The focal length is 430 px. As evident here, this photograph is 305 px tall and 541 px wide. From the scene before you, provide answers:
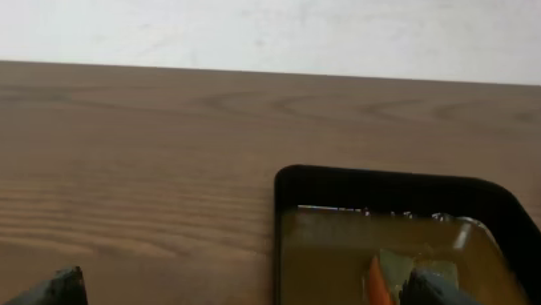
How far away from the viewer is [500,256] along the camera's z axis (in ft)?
1.135

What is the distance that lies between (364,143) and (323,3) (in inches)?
7.94

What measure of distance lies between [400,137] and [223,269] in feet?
0.896

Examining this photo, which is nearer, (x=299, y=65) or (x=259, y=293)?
(x=259, y=293)

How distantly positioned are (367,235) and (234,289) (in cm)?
11.8

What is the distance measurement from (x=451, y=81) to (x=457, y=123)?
12.8 centimetres

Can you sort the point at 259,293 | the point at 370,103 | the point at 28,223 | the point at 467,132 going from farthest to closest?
the point at 370,103, the point at 467,132, the point at 28,223, the point at 259,293

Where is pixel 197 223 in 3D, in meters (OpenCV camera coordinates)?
(-0.060, 0.057, 0.349)

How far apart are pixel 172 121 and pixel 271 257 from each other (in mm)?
223

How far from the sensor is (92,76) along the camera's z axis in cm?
56.5

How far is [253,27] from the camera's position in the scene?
22.38 inches

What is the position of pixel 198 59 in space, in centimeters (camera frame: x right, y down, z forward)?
(-10.1, -13.0, 59.3)

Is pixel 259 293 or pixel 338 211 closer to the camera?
pixel 259 293

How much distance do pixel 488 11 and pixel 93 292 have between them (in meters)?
0.571

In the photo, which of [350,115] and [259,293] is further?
[350,115]

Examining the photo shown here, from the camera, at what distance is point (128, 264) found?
30.7cm

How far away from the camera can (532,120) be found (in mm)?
553

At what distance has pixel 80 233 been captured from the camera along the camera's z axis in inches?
12.90

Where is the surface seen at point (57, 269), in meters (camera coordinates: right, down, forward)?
(-0.150, 0.082, 0.297)

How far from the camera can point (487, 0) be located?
567mm

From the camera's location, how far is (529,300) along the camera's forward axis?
1.027 feet

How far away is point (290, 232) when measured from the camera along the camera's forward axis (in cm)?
34.7

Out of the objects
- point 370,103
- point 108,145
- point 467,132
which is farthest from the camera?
point 370,103
